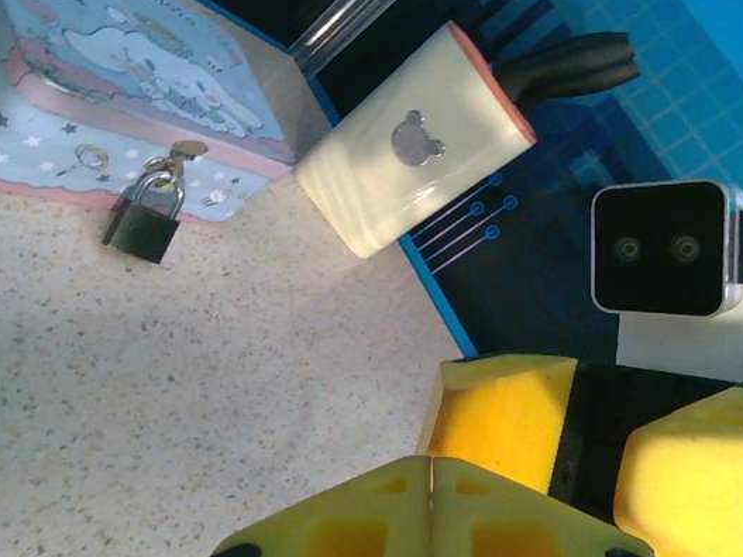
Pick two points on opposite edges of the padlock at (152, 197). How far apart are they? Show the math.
Real span ~ 6.3 cm
Endpoints: (131, 254), (172, 145)
Span in pixels = sqrt((172 - 131)**2 + (254 - 145)**2) = 116 px
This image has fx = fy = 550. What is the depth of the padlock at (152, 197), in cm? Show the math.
Distance = focal length * real span / span in pixels = 550 * 6.3 / 116 = 29.9 cm
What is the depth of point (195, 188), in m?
0.34
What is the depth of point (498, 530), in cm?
7.0
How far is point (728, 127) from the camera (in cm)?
58.1
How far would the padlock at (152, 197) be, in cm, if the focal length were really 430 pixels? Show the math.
Distance = focal length * real span / span in pixels = 430 * 6.3 / 116 = 23.4 cm
